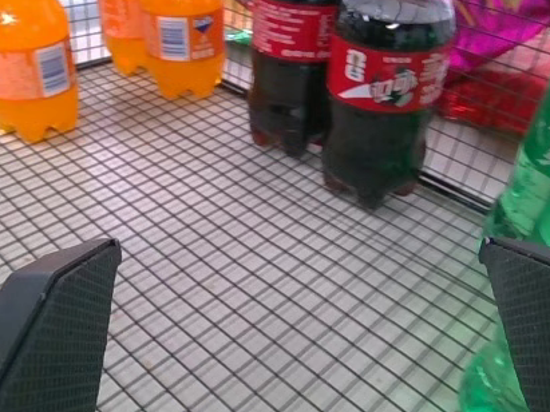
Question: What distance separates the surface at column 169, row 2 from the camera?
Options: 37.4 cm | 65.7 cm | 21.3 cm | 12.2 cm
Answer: 37.4 cm

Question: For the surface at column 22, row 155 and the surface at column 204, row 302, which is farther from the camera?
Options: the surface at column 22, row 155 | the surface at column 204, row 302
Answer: the surface at column 22, row 155

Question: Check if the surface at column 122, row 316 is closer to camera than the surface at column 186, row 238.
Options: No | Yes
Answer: Yes

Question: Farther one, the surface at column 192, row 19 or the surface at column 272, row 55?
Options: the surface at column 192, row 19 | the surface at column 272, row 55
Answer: the surface at column 192, row 19

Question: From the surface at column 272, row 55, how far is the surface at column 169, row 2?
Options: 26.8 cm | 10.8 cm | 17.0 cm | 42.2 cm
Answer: 10.8 cm

